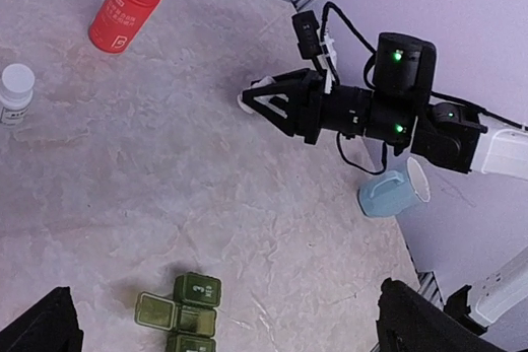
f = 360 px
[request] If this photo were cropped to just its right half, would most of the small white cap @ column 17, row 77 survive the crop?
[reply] no
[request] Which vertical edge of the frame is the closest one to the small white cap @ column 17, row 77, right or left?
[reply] left
